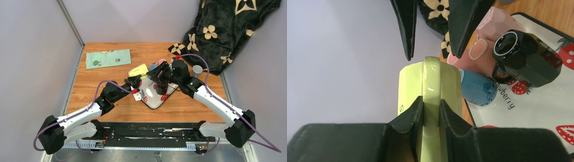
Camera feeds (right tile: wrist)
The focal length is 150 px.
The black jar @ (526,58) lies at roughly 24 centimetres from the camera.
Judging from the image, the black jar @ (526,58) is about 13 centimetres long.
